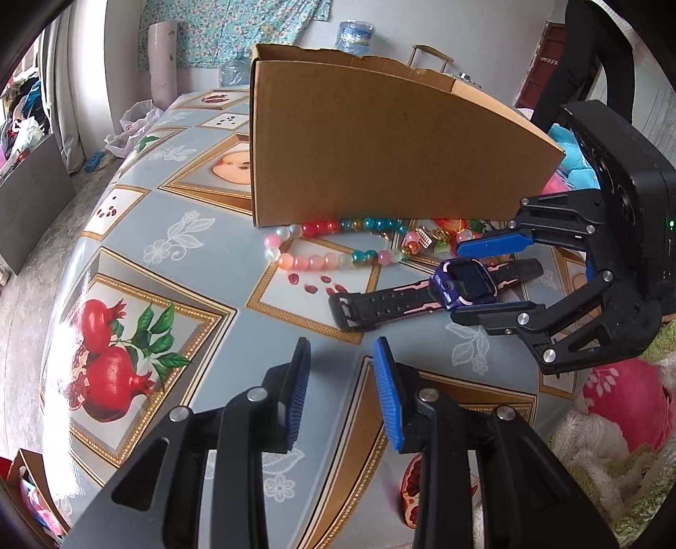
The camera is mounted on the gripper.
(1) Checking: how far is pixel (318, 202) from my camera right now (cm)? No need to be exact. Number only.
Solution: 18
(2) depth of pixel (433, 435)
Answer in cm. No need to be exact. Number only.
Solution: 6
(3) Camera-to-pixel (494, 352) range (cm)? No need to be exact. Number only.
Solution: 15
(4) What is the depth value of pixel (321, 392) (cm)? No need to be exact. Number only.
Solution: 12
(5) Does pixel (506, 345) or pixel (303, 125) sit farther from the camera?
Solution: pixel (506, 345)
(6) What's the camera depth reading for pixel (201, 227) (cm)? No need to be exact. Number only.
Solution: 17
